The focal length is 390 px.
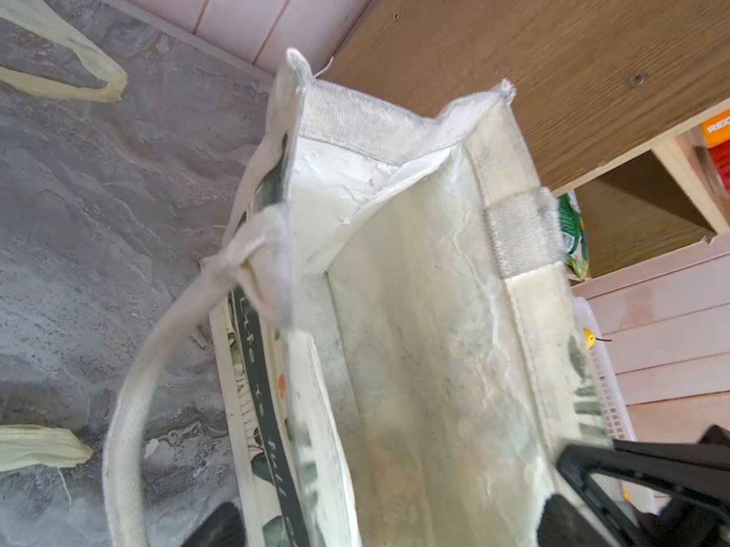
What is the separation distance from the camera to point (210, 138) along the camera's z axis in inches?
16.13

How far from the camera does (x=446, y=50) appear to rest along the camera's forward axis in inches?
13.18

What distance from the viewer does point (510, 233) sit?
19.7cm

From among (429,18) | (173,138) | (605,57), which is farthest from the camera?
(173,138)

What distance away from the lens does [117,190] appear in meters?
0.338

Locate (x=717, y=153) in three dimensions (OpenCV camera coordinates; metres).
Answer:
(0.328, -0.104, 0.349)

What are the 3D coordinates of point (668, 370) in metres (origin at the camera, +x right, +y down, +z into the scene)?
(0.501, 0.151, 0.606)

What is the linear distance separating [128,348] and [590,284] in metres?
0.732

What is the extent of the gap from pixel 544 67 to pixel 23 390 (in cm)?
39.3

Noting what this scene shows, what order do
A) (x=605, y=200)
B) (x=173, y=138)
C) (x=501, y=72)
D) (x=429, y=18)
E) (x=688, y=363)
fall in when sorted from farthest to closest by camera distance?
(x=688, y=363), (x=605, y=200), (x=173, y=138), (x=429, y=18), (x=501, y=72)

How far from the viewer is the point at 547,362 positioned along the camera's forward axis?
0.624 feet

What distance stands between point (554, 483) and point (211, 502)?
0.250 meters

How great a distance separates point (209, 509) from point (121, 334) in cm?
14.0

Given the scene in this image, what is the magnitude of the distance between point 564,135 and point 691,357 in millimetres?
559

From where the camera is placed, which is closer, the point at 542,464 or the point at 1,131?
the point at 542,464

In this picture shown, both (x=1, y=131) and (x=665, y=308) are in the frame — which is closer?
(x=1, y=131)

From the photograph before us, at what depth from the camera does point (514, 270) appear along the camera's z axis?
0.196 metres

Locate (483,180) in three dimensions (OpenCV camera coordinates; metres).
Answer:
(0.062, -0.044, 0.203)

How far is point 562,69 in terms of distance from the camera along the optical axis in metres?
0.255

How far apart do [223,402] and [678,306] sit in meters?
0.693

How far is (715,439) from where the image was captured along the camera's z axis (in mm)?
191

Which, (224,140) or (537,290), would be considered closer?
(537,290)

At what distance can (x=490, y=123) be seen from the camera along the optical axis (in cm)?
20.0
